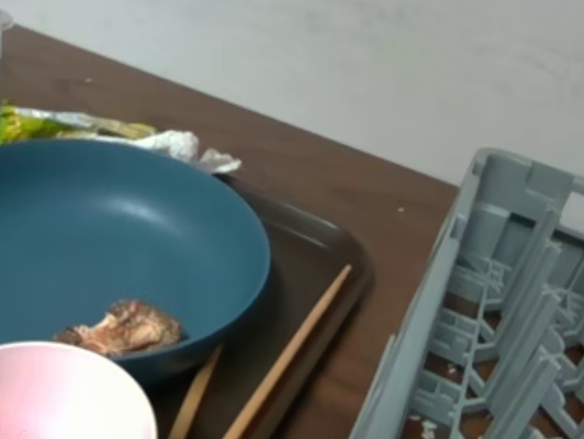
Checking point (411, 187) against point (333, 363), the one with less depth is point (333, 363).
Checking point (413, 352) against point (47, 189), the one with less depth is point (413, 352).
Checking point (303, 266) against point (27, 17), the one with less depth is point (303, 266).
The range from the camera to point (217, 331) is 11.4 inches.
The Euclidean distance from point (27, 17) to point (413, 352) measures 26.8 inches.
